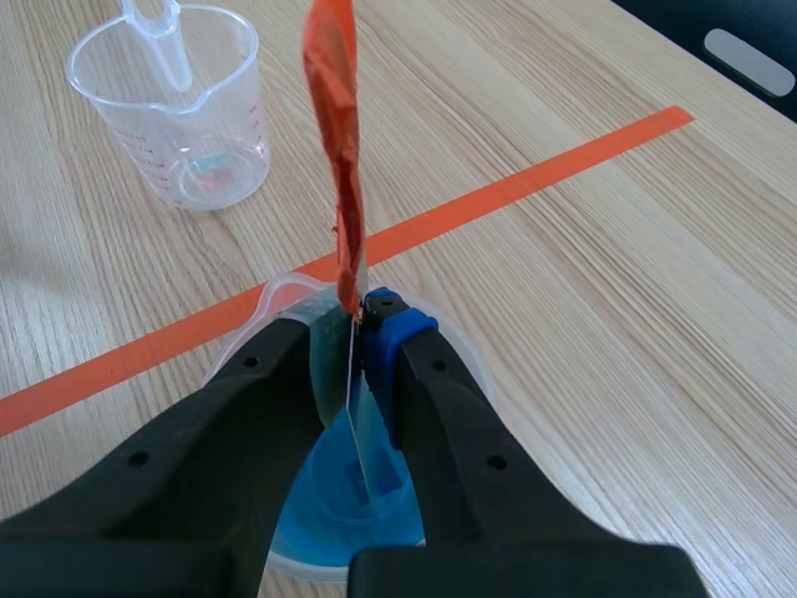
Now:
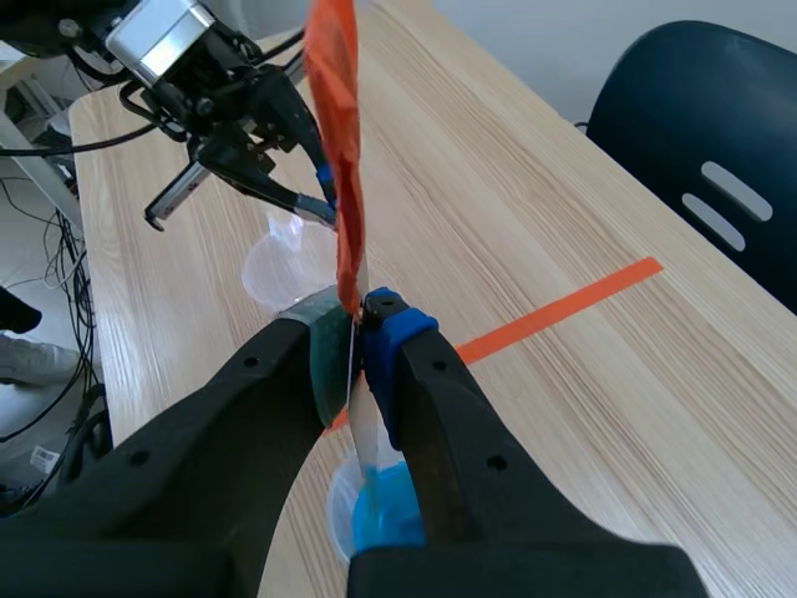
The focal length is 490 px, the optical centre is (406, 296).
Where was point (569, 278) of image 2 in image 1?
[573, 128]
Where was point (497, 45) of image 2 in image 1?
out of view
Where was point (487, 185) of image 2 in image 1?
[456, 25]
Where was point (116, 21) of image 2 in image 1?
out of view
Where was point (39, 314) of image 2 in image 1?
out of view
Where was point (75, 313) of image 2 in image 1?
out of view
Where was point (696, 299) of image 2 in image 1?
[742, 154]
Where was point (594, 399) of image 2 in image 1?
[625, 275]
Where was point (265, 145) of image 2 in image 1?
out of view
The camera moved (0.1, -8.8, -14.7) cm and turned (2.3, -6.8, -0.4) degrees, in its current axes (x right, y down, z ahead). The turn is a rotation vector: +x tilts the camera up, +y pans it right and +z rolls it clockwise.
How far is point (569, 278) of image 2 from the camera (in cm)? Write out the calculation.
Same point in image 1: (573, 128)
Lens distortion: small
Without the rotation = (573, 128) rotated by (-2.3, 6.8, 0.4) degrees = (639, 143)
Disparity in y = 143 - 278 = -135 px
Pixels from centre = 143 - 296 = -153 px
Depth = (focal length · move down - pixels from centre · move ahead) / disparity = (490 · (-8.8) - (-153) · (-14.7)) / (-135) = (-4312 - 2249.1) / (-135) = -6561.1 / (-135) = 48.6 cm
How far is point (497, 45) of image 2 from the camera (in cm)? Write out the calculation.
Same point in image 1: out of view, so can't triangulate
Estimated depth ≈ 95.9 cm
